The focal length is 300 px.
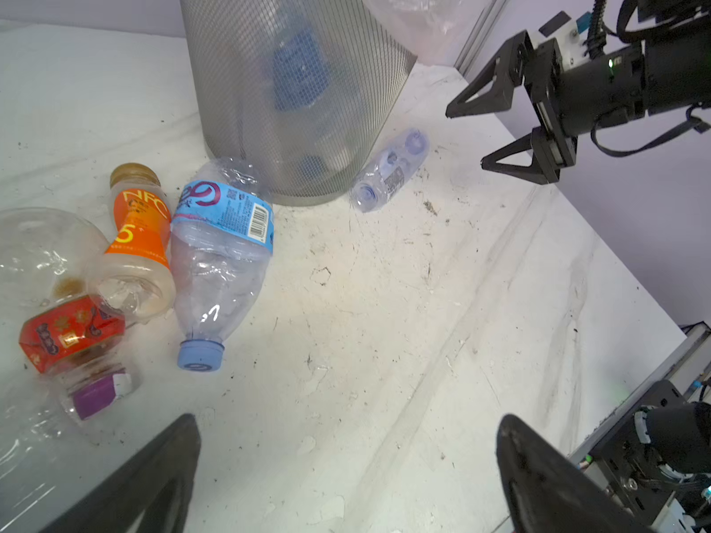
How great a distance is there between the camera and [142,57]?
0.420m

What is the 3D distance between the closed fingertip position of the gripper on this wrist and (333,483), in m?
0.190

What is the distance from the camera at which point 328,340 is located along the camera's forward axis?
303 millimetres

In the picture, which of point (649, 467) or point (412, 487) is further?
point (649, 467)

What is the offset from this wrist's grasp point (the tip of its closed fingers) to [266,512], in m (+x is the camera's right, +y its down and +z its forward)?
(-0.064, 0.121, 0.129)

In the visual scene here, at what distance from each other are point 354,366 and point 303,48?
10.28 inches

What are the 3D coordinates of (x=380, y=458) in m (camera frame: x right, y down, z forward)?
(0.021, 0.157, 0.265)

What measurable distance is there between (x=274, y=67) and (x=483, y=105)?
194 millimetres

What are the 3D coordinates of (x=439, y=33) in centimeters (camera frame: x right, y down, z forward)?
(6.5, -16.9, 23.1)

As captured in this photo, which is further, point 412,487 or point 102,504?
point 412,487

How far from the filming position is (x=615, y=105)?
0.250 meters

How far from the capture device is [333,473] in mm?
249

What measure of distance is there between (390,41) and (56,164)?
35.1 centimetres

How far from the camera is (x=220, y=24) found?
0.743 feet

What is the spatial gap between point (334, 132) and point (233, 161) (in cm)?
10.8

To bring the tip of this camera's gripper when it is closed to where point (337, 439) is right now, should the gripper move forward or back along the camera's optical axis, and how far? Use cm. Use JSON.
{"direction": "forward", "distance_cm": 16.8}

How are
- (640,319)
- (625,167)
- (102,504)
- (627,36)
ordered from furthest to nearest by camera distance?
(625,167)
(640,319)
(627,36)
(102,504)

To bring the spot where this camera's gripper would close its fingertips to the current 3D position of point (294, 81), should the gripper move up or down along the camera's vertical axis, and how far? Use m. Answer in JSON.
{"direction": "up", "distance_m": 0.194}

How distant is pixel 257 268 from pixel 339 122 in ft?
0.502

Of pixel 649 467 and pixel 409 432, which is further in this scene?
pixel 649 467

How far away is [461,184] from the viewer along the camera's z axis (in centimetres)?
51.4

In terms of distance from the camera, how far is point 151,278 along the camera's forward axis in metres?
0.209

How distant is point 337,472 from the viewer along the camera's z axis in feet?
0.820

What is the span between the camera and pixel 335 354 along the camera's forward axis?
0.298 meters

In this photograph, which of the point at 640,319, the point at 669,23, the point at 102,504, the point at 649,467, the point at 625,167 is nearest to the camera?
the point at 102,504

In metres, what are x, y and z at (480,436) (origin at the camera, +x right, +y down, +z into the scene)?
(0.124, 0.159, 0.304)

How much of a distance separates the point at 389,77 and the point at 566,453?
40.2 centimetres
